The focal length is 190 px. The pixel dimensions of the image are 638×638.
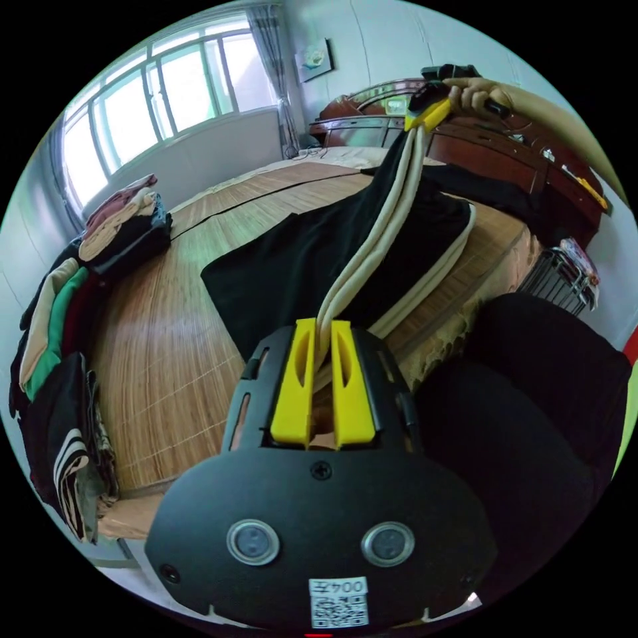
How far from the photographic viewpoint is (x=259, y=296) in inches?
11.88

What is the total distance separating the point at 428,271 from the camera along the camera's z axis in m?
0.275

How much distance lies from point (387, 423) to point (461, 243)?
44.2 cm

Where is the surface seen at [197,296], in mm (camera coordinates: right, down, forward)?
(-271, -65, 358)

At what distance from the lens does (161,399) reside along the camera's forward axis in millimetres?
222

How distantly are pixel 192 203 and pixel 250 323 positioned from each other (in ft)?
4.917

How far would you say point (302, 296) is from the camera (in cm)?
28.6

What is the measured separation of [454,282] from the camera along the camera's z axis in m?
0.283

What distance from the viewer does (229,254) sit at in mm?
383

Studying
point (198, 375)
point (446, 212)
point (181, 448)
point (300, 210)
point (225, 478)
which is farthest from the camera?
point (300, 210)

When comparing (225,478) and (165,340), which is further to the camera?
(165,340)

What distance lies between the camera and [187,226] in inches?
27.15

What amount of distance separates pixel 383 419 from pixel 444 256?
35.2cm

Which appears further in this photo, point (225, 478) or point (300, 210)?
point (300, 210)

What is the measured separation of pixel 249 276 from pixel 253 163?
2782 mm

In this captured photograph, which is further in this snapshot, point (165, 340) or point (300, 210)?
point (300, 210)

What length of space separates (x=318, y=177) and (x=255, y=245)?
757 millimetres

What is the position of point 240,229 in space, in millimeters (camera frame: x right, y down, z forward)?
(-257, -307, 523)

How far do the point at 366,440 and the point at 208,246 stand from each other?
0.640m

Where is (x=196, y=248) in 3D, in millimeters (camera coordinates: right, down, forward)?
(-412, -253, 509)

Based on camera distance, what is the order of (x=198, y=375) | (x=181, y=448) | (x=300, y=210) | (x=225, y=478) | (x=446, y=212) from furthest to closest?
(x=300, y=210) → (x=446, y=212) → (x=198, y=375) → (x=181, y=448) → (x=225, y=478)

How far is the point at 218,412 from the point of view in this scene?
20.9 cm

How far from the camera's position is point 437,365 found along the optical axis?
24.5cm
